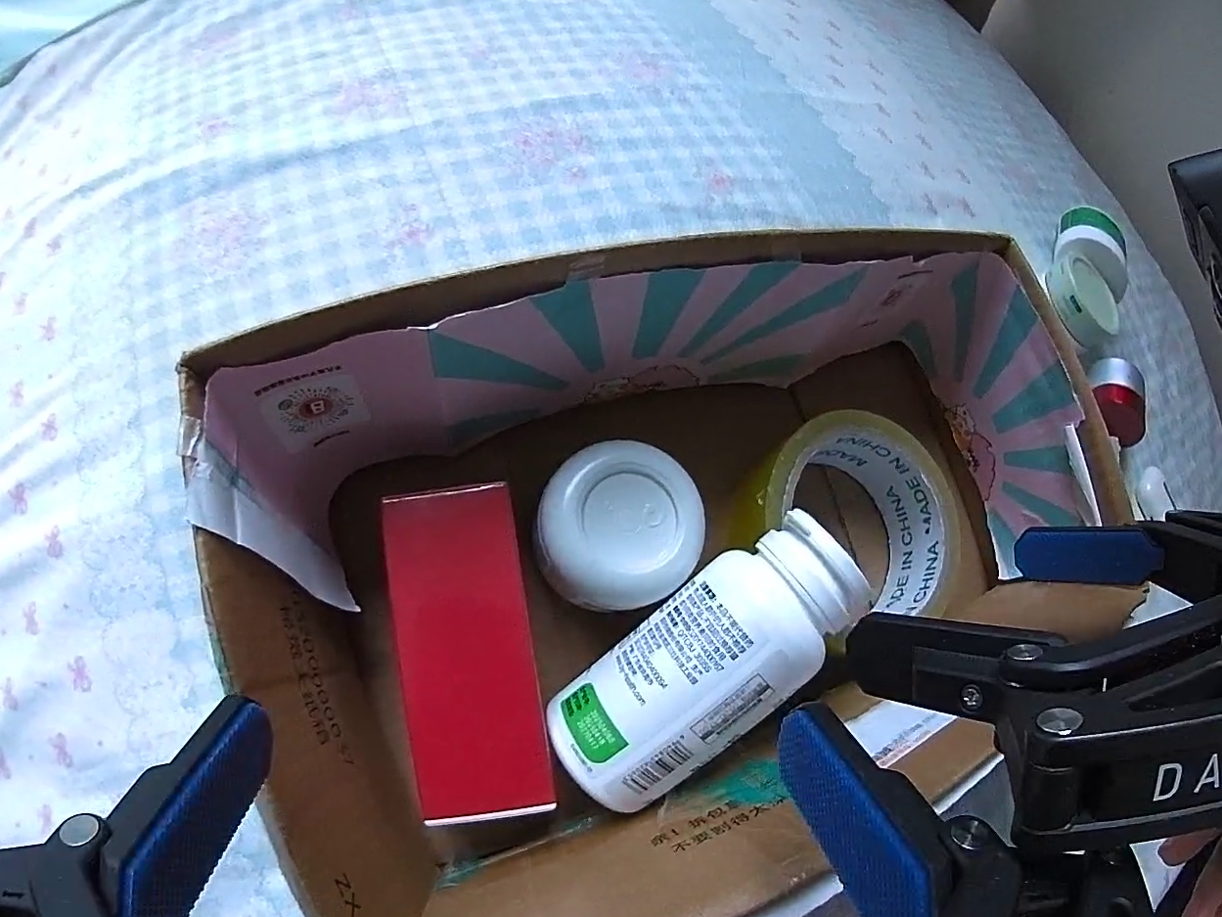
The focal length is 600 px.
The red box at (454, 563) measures 4.1 cm across.
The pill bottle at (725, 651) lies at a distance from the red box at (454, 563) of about 8.4 cm.
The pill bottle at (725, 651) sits 16.0 cm from the camera.
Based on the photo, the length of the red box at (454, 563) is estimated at 10.3 cm.
